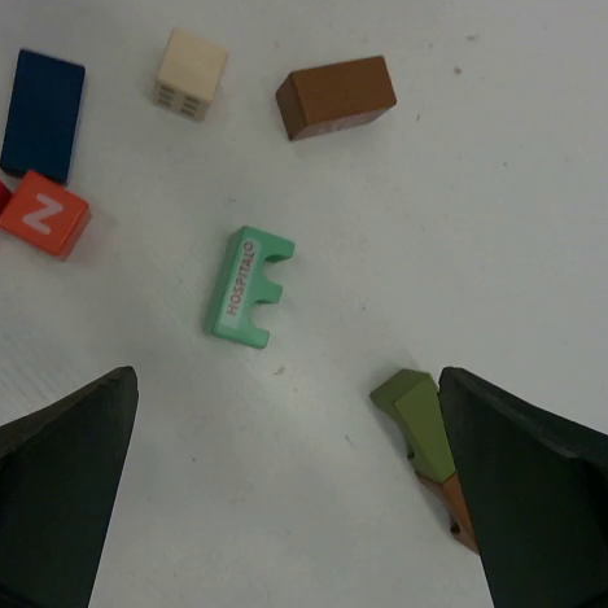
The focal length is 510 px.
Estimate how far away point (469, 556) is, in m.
0.330
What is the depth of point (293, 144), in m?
0.298
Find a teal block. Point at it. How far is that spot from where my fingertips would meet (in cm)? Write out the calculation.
Where the fingertips would meet: pixel (293, 366), depth ~ 14.9 cm
Teal block: pixel (249, 285), depth ~ 25.8 cm
Ahead = object depth - fingertip depth = 25.8 - 14.9 = 10.9 cm
Right of the fingertips ~ -2.3 cm
Down from the fingertips ~ -2.8 cm
Distance = sqrt(ahead**2 + right**2 + down**2) = sqrt(10.9**2 + (-2.3)**2 + (-2.8)**2) = 11.5 cm
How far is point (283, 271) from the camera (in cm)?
29.4
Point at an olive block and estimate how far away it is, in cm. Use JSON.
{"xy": [424, 420], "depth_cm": 29.0}
